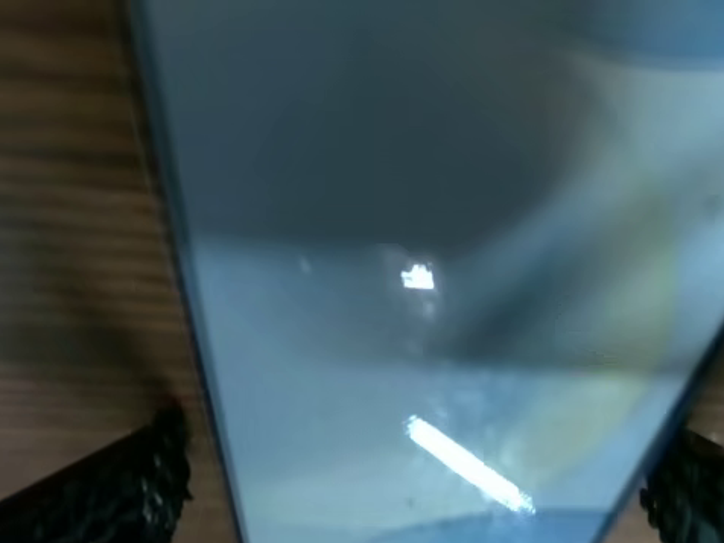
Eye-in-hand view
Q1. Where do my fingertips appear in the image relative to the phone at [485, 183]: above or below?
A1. The fingertips appear below the phone at [485, 183] in the image.

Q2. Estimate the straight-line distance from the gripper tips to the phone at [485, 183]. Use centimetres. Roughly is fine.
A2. That's about 6 cm.

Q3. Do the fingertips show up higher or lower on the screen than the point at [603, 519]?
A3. The fingertips are higher in the photo.

